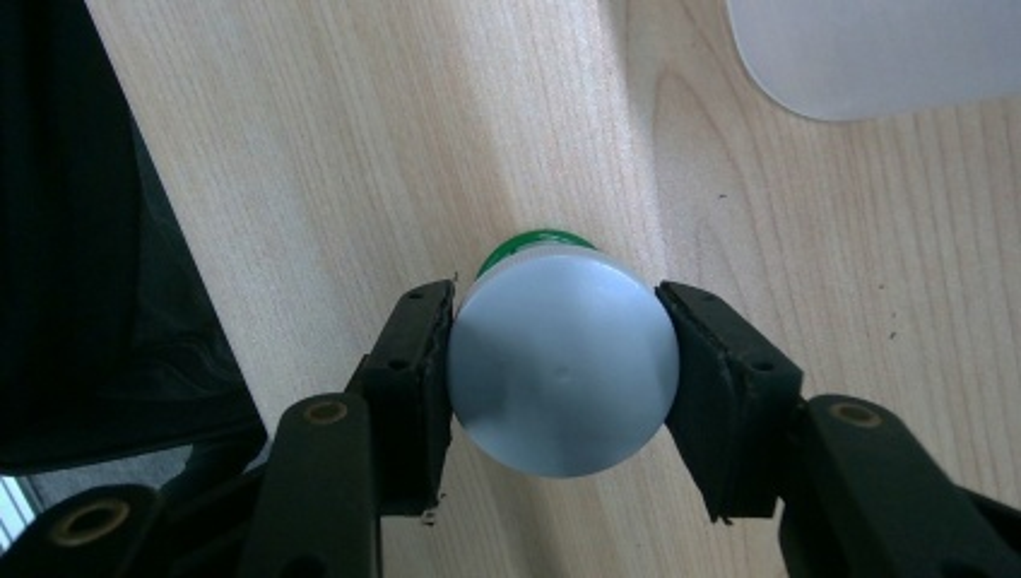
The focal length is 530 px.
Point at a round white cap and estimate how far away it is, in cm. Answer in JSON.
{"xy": [559, 372], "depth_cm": 8.4}
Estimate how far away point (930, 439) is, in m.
0.15
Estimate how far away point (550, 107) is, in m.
0.13
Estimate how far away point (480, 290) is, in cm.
8.4
